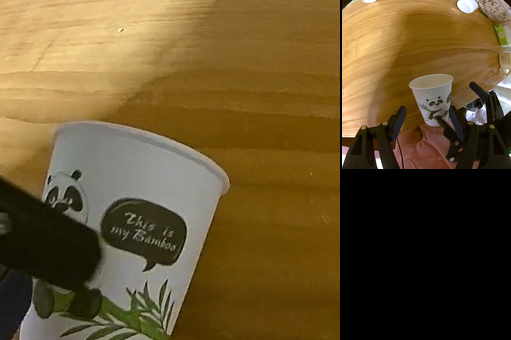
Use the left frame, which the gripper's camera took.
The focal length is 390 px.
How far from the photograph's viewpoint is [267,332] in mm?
145

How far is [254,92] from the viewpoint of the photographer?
20.4 centimetres

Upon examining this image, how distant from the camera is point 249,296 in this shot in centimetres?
15.4

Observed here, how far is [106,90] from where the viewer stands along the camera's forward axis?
0.24 meters

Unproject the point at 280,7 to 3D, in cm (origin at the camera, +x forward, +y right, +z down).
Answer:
(23.1, 7.1, -10.6)

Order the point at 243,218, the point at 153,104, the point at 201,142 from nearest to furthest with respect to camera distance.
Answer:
the point at 243,218 → the point at 201,142 → the point at 153,104

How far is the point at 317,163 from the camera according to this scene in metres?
0.17

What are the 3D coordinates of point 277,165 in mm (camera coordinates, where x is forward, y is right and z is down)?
(179, 50, -2)

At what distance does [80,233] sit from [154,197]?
0.092 feet

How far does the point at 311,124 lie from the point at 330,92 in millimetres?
23

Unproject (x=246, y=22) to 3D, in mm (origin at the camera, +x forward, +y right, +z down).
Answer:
(231, 48, -93)

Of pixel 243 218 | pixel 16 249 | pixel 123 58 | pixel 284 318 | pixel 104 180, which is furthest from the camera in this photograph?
pixel 123 58

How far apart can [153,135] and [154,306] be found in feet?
0.18

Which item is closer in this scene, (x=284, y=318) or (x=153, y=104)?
(x=284, y=318)

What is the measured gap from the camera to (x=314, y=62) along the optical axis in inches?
7.94

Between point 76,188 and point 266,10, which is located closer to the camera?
point 76,188

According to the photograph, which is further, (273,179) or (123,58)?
(123,58)

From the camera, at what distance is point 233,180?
18.2 centimetres

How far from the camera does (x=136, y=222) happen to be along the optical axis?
11.6 centimetres

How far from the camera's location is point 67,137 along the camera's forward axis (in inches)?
4.95

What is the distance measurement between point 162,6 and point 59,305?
0.22 metres

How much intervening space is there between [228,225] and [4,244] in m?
0.11

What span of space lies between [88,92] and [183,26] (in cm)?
7.7
